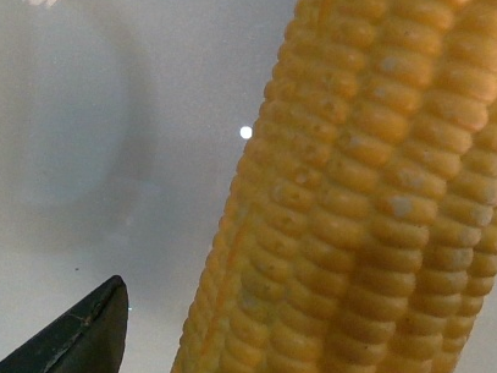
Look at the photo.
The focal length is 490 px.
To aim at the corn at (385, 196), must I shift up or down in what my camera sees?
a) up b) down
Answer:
a
